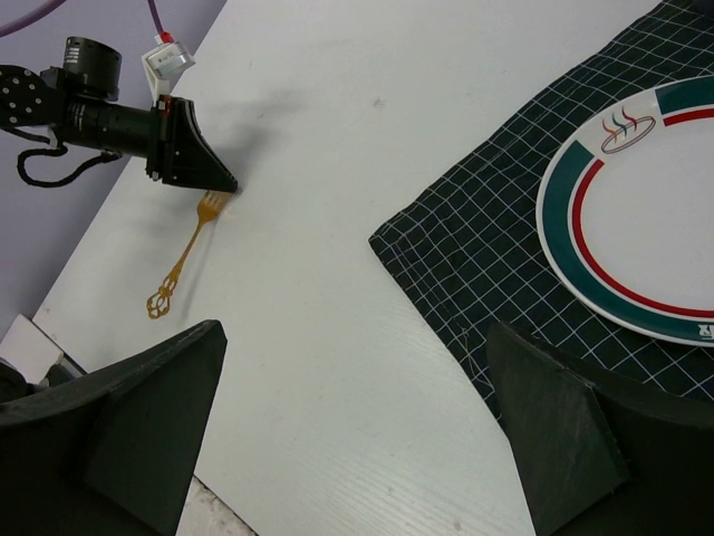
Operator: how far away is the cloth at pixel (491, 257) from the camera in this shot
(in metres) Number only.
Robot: 0.355
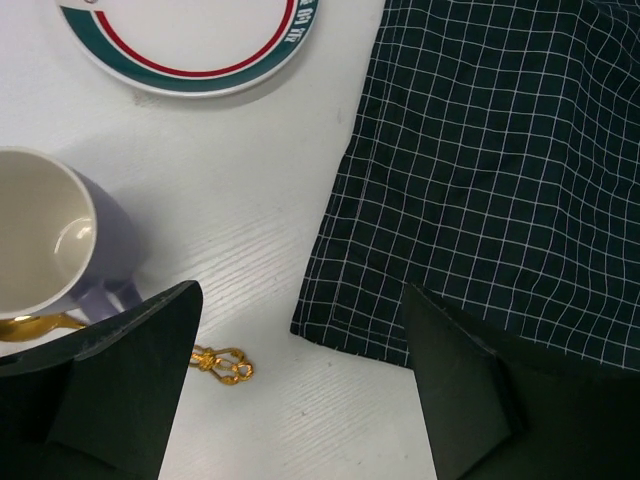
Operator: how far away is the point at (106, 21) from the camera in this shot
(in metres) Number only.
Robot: 0.294
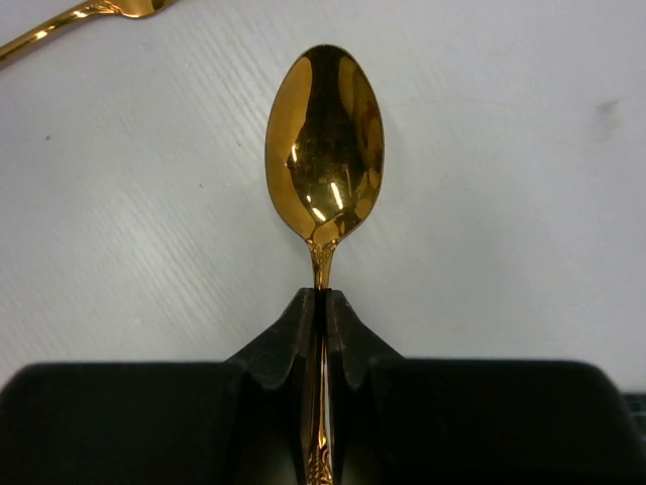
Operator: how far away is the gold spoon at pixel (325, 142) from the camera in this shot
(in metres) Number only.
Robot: 0.131
